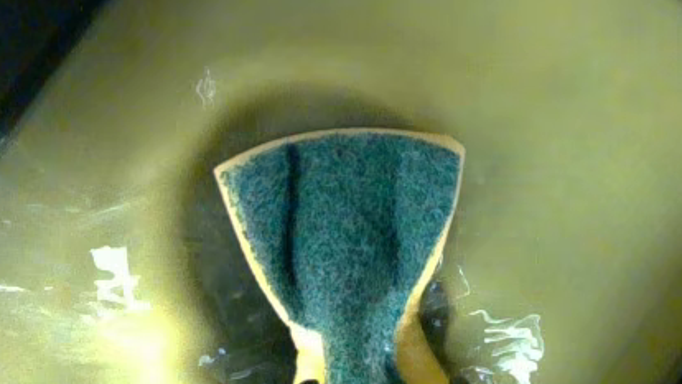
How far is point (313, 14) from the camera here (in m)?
0.136

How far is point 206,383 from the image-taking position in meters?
0.134

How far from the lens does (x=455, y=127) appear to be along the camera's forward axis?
13.6 centimetres

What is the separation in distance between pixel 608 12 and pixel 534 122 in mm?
35

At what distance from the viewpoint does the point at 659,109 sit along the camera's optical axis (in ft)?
0.449

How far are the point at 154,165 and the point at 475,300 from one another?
0.087 meters

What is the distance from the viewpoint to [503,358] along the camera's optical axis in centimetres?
13.6

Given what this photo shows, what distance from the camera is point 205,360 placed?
0.134 meters

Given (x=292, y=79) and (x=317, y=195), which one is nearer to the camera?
(x=317, y=195)

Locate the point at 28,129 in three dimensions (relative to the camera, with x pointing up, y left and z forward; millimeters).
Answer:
(15, 73, 133)

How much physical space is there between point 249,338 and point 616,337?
0.320ft

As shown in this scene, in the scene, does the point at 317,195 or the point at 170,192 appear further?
the point at 170,192

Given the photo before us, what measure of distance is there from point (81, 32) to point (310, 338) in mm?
90

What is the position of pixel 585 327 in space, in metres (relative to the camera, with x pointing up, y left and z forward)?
(-0.036, -0.066, 0.137)

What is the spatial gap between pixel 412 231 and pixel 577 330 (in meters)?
0.064

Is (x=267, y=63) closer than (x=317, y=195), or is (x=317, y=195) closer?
(x=317, y=195)

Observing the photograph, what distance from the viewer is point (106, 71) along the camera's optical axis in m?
0.134

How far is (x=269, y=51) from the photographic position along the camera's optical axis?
13.5cm

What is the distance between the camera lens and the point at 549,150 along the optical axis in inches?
5.37

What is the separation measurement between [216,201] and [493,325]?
7.7 centimetres

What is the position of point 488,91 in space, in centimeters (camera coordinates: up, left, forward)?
(2.6, -3.8, 13.6)
